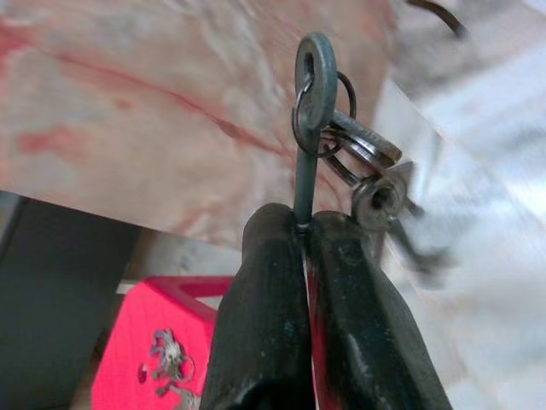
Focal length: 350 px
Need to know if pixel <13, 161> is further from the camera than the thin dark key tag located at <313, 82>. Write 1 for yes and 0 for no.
1
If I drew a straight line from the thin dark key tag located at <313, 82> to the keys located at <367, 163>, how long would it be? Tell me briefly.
Roughly 2.5 centimeters.
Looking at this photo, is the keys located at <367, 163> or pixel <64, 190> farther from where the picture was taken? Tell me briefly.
Pixel <64, 190> is further away.
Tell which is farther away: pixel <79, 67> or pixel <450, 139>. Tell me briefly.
I'd go with pixel <450, 139>.
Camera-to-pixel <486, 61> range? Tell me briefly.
82.7 centimeters.
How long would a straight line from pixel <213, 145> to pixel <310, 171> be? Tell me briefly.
Roughly 33.1 centimeters.
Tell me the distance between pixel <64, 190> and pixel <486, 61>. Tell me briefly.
93.3 centimeters or so.
